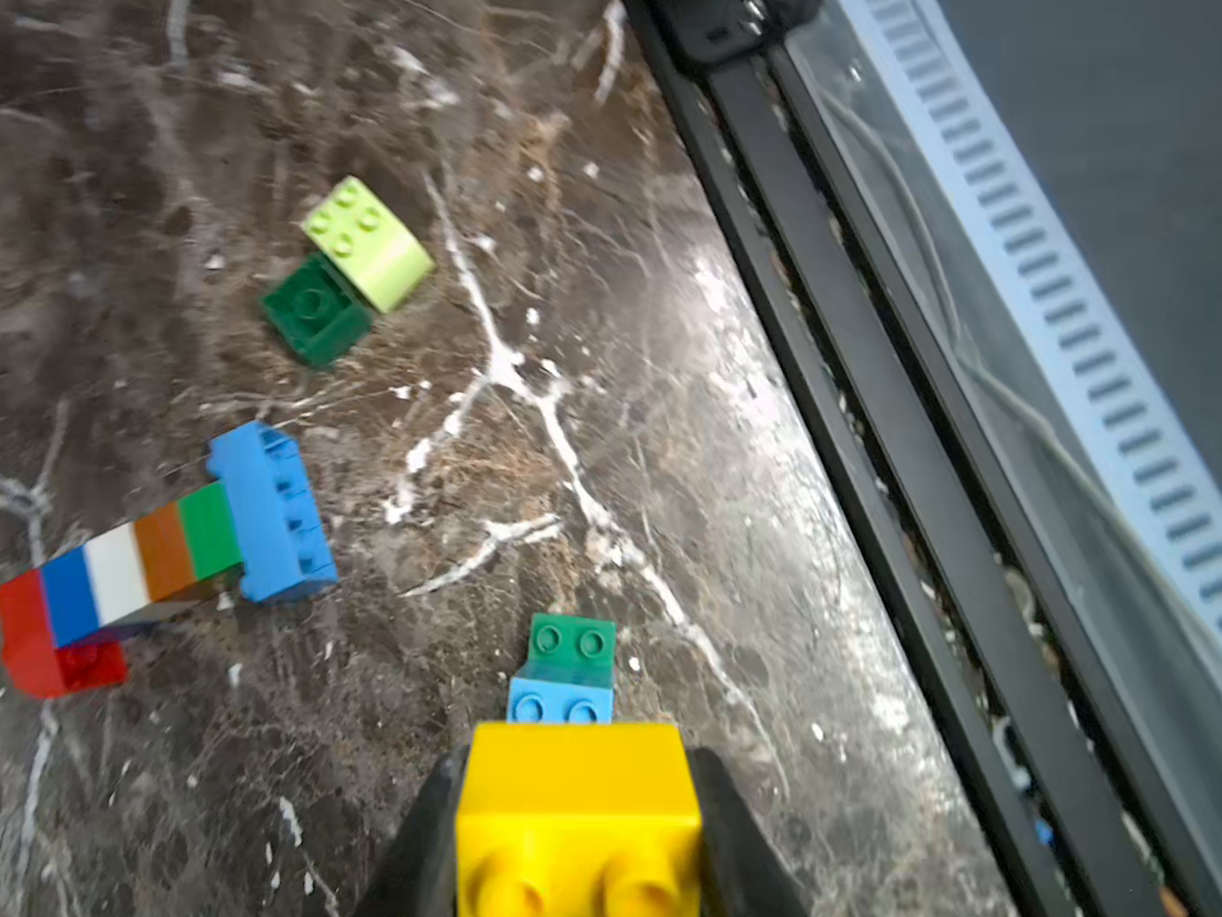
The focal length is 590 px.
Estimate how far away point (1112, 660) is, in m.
0.218
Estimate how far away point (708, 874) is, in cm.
7.3
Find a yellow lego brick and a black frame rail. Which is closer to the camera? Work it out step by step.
Yellow lego brick: at (576, 814), depth ≈ 7.6 cm
Black frame rail: at (846, 329), depth ≈ 25.4 cm
Comparison: 7.6 < 25.4
Answer: yellow lego brick
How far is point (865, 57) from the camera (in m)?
0.276
